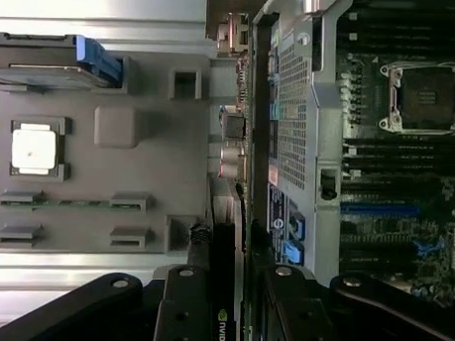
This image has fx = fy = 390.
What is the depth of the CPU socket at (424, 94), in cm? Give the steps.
True size ≈ 7.4 cm
Endpoints: (424, 134), (425, 63)
Apparent size = √((425 - 424)² + (134 - 63)²) = 71 px
Distance from the camera = focal length × true size / apparent size = 390 × 7.4 / 71 = 40.6 cm
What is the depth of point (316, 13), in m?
0.257
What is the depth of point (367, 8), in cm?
39.5
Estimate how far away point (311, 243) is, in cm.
25.4
